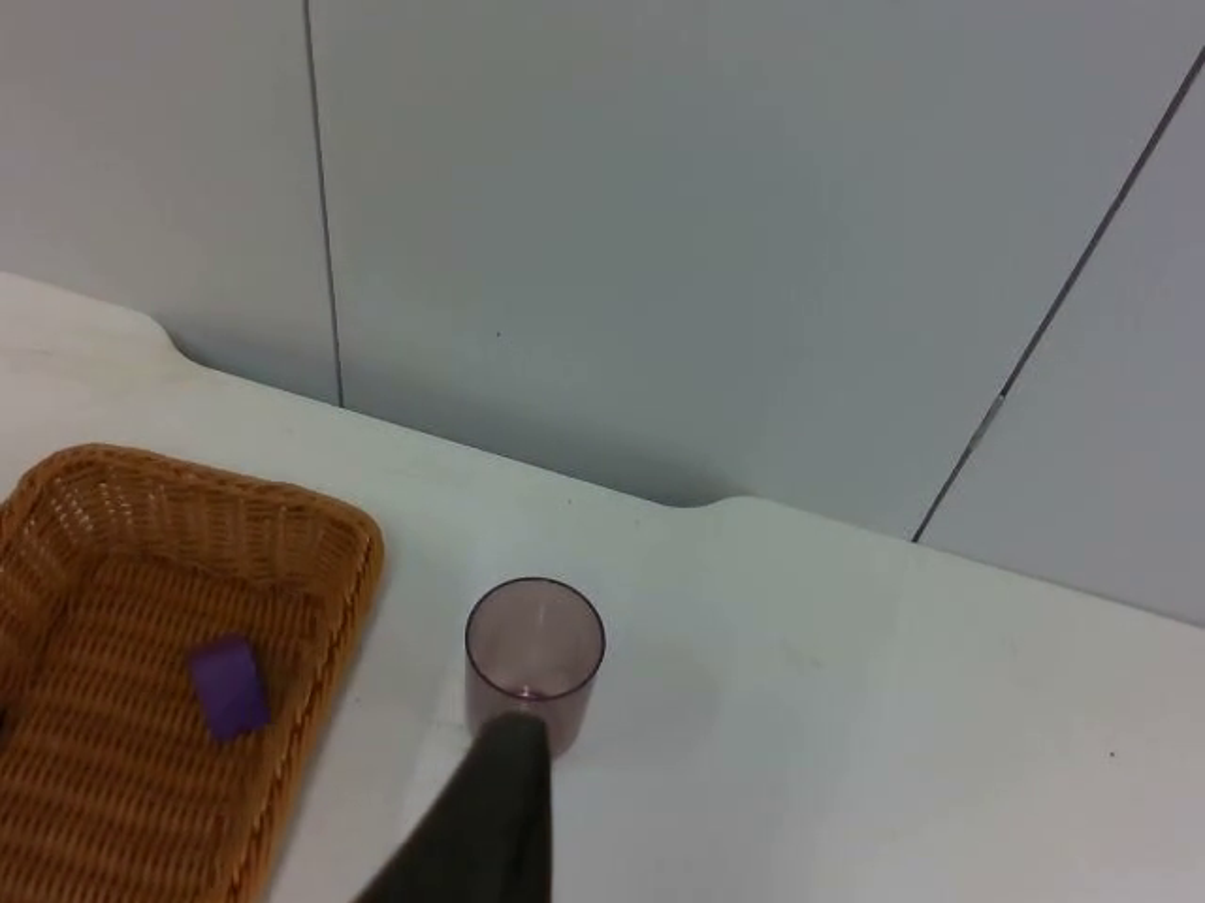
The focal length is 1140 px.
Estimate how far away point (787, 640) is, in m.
0.701
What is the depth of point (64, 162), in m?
0.708
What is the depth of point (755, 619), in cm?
70.8
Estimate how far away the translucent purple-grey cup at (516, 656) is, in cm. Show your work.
True size ~ 6.7 cm
Endpoints: (465, 642), (594, 678)
Size in pixels = sqrt((594 - 465)**2 + (678 - 642)**2) = 134 px
Distance from the camera = focal length * true size / size in pixels = 1140 * 6.7 / 134 = 57.0 cm
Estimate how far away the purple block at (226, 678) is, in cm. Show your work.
True size ~ 5.0 cm
Endpoints: (214, 642), (244, 732)
Size in pixels = sqrt((244 - 214)**2 + (732 - 642)**2) = 95 px
Distance from the camera = focal length * true size / size in pixels = 1140 * 5.0 / 95 = 60.0 cm
